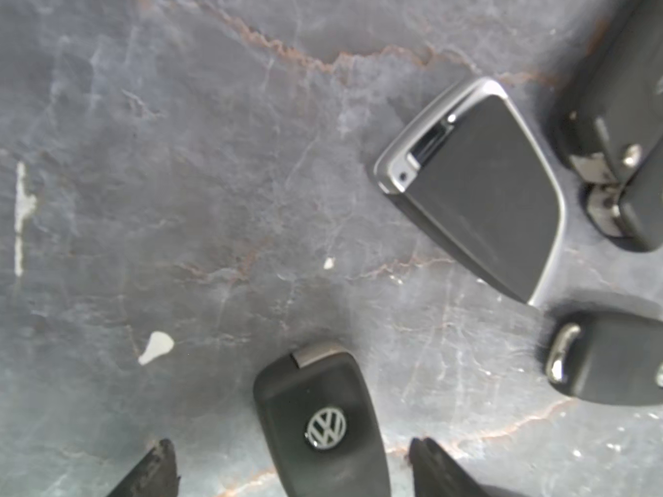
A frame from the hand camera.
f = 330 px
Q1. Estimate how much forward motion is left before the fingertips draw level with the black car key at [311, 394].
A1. 0.6 centimeters

